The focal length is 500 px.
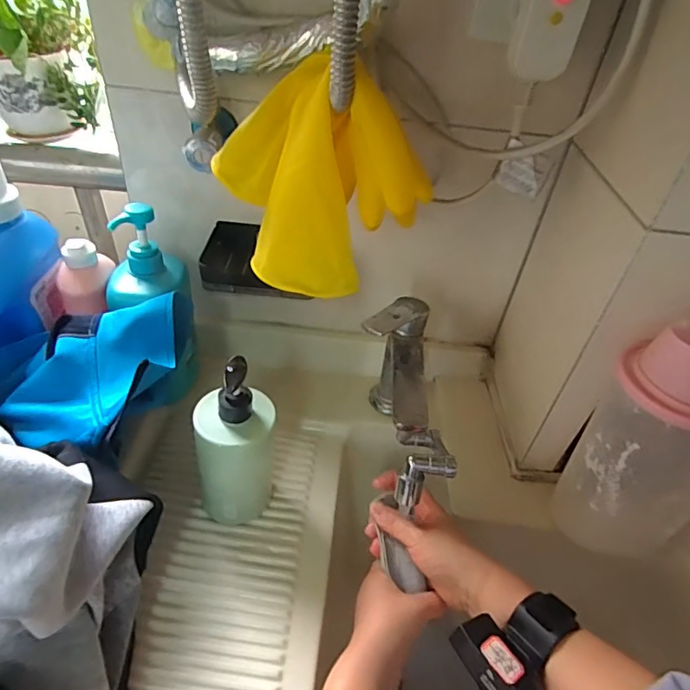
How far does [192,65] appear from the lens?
1.066ft

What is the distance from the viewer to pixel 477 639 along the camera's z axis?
1.180 ft

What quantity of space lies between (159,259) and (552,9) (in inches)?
16.82

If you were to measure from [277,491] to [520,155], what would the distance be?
1.374 feet

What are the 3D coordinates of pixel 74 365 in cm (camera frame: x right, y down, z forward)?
(-25.3, 1.9, 47.0)

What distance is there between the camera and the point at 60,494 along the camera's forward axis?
330 millimetres

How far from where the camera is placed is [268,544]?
1.682ft

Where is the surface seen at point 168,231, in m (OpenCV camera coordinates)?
(-0.213, -0.137, 0.605)

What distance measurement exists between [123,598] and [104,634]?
0.088 ft

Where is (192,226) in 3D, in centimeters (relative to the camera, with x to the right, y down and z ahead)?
(-18.2, -14.2, 60.0)

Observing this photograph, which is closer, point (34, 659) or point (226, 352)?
point (34, 659)

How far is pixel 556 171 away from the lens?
535mm

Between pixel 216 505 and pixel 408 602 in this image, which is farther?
pixel 216 505

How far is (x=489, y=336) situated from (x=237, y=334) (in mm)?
345

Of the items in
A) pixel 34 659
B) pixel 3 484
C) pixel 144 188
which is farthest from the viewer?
pixel 144 188

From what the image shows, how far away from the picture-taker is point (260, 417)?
45.8cm

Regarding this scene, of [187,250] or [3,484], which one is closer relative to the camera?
[3,484]

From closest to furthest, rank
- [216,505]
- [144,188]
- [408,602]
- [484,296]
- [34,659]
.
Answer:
1. [34,659]
2. [408,602]
3. [216,505]
4. [144,188]
5. [484,296]

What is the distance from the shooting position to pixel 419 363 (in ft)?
1.785

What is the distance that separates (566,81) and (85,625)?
628 mm

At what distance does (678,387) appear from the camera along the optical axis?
371 millimetres

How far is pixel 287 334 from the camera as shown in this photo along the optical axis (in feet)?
2.298

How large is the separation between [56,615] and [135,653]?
11.9 cm
